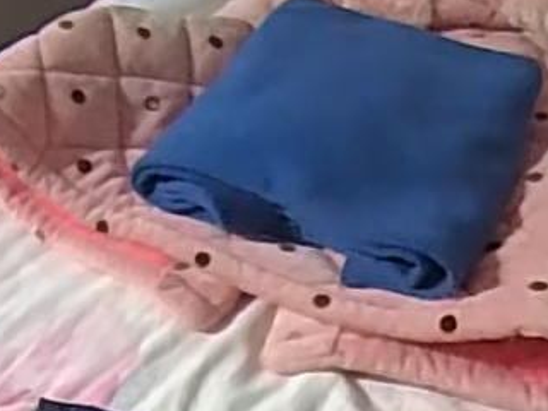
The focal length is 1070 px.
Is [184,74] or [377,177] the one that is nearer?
[377,177]

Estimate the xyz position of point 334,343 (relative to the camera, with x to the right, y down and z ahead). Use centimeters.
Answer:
(3.5, 7.9, 61.3)

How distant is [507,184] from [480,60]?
4.28 inches

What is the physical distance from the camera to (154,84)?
73.4 cm

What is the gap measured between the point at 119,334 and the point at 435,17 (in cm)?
35.6

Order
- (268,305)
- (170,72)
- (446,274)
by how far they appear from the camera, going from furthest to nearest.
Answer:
(170,72), (268,305), (446,274)

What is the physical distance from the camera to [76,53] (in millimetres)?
715

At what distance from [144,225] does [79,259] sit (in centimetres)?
5.0

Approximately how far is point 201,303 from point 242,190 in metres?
0.074

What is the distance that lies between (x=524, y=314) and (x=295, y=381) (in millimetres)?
136

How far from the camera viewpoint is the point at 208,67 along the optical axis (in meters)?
0.752

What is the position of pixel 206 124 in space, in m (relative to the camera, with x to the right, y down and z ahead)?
(-0.042, -0.050, 0.661)

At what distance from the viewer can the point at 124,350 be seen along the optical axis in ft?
2.100

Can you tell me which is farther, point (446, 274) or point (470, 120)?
point (470, 120)

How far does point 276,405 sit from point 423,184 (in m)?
0.152

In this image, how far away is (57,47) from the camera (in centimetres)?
71.2

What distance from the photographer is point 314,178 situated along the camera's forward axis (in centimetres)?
62.7

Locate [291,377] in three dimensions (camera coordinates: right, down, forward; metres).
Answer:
(0.010, 0.098, 0.615)

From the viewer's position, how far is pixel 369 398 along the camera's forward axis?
0.603 metres

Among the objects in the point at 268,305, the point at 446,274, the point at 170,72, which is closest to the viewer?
the point at 446,274

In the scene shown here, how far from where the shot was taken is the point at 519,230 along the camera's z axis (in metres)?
0.626

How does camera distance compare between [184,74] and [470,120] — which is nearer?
[470,120]

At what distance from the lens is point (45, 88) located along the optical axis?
70.1 cm
